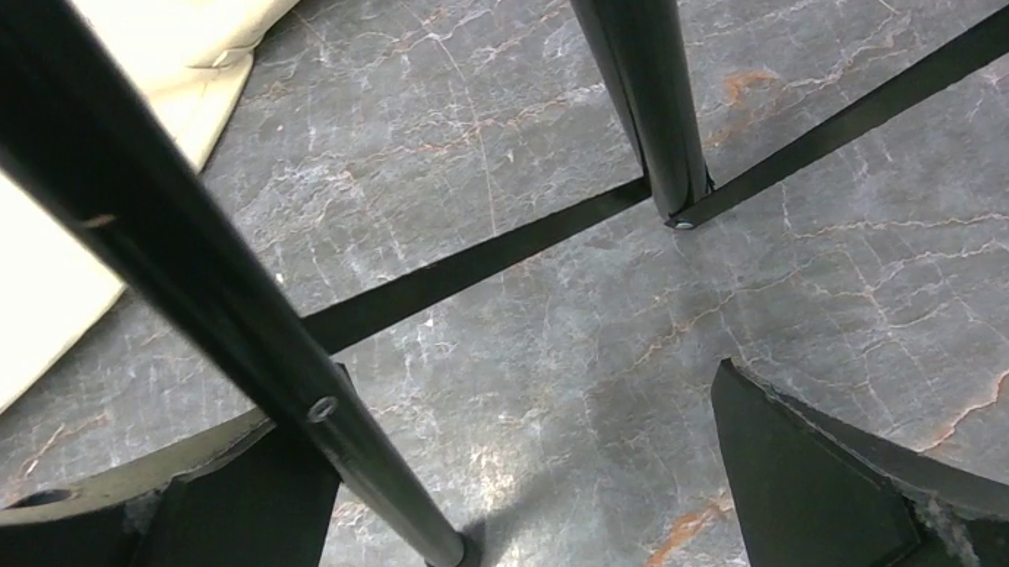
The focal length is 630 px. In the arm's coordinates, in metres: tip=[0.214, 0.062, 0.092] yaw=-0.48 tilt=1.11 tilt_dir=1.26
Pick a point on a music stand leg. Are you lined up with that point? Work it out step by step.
Music stand leg: pixel (215, 269)
Spot straight below the gripper: (608, 399)
Offset right in the picture ≈ -0.008 m
Offset up in the picture ≈ 0.006 m
Picture right, in the arm's axes = (cos(yaw), sin(yaw)) = (cos(-0.48), sin(-0.48)) = (0.887, -0.462)
Picture up, in the arm's axes = (-sin(yaw), cos(yaw)) = (0.462, 0.887)
Move = offset right * picture right + offset up * picture up = -0.008 * (0.887, -0.462) + 0.006 * (0.462, 0.887) = (-0.004, 0.009) m
Target = tip + move = (0.214, 0.062) + (-0.004, 0.009) = (0.210, 0.071) m
Distance to move = sqrt((-0.004)^2 + 0.009^2) = 0.010 m
Lined up (within 0.02 m)? 0.010 < 0.02, so yes
